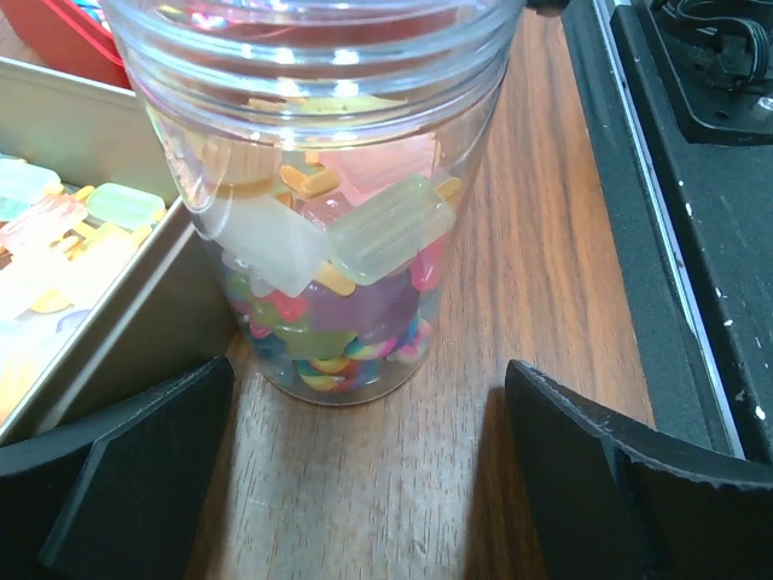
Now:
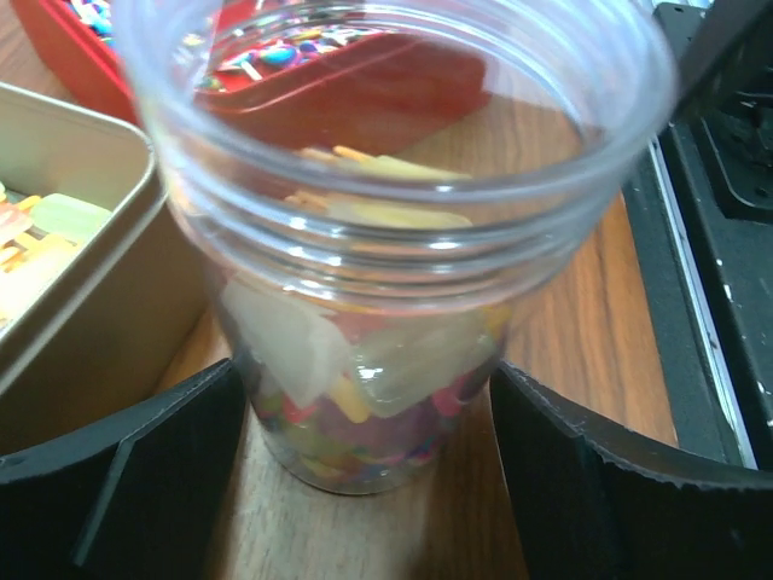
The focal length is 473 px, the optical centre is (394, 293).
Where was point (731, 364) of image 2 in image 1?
[693, 278]
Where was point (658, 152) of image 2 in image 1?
[627, 91]
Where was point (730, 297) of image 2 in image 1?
[690, 214]
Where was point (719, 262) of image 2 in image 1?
[681, 183]
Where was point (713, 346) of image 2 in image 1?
[678, 265]
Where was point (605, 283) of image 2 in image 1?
[569, 208]
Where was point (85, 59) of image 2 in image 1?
[55, 20]
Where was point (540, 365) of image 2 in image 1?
[505, 283]
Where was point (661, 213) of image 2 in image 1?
[629, 146]
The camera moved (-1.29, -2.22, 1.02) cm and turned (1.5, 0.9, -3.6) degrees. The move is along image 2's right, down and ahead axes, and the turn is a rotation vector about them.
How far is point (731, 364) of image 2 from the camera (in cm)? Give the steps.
In image 1: (693, 278)
Lens distortion: small
Without the rotation = (693, 278) rotated by (-1.5, -0.9, 3.6) degrees = (683, 309)
Disparity in y = 309 − 364 = -55 px
Pixels from centre = 309 − 293 = 16 px
Depth = (focal length × move down − pixels from centre × move ahead) ÷ disparity = (473 × (-2.22) − 16 × 1.02) ÷ (-55) = (-1050.06 − 16.32) ÷ (-55) = -1066.38 ÷ (-55) = 19.4 cm
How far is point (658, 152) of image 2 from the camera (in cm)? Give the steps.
In image 1: (627, 91)
Lens distortion: small
Without the rotation = (627, 91) rotated by (-1.5, -0.9, 3.6) degrees = (627, 121)
Disparity in x = 627 − 658 = -31 px
Pixels from centre = 627 − 394 = 233 px
Depth = (focal length × move right − pixels from centre × move ahead) ÷ disparity = (473 × (-1.29) − 233 × 1.02) ÷ (-31) = (-610.17 − 237.66) ÷ (-31) = -847.83 ÷ (-31) = 27.3 cm
